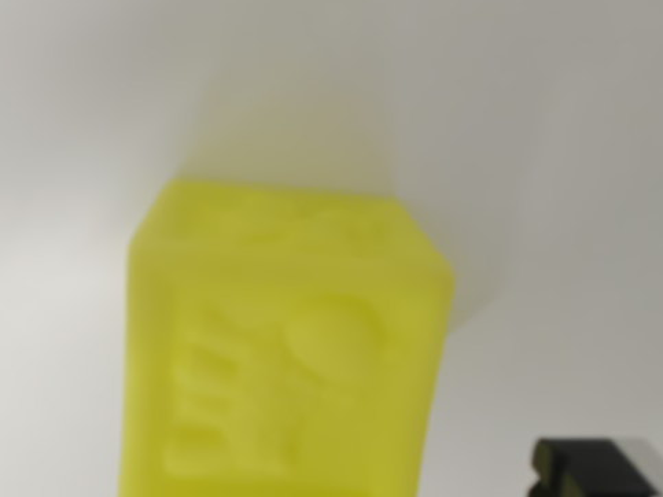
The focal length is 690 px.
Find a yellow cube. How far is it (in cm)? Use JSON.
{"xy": [287, 308], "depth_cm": 11.1}
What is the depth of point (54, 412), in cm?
17.6
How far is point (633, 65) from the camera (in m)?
0.152
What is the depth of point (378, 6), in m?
0.147
